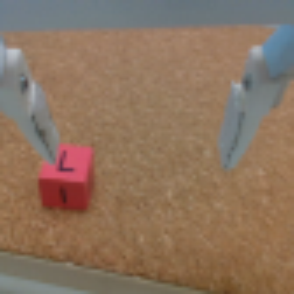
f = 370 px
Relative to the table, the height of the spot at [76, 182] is 3.4 cm.
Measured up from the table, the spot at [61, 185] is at 2.8 cm.
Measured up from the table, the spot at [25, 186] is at 0.0 cm.
